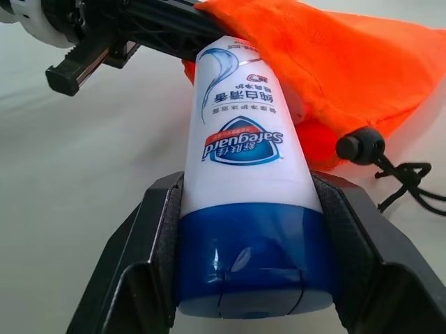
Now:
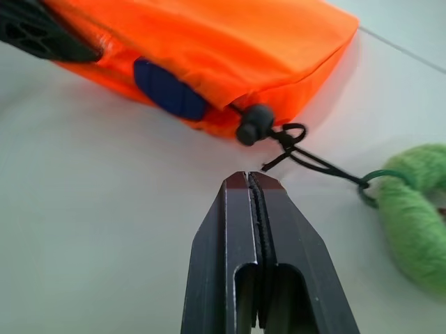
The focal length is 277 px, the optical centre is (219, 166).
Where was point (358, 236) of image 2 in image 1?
out of view
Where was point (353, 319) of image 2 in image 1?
on the gripper
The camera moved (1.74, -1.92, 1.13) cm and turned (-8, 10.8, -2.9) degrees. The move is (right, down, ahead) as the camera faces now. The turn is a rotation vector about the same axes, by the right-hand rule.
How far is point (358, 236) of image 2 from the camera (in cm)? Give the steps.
In image 1: out of view, so can't triangulate
Depth by eye ≈ 12.3 cm
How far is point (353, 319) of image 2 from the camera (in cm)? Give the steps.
In image 1: it moves with the camera, so can't triangulate
Depth by eye ≈ 5.3 cm
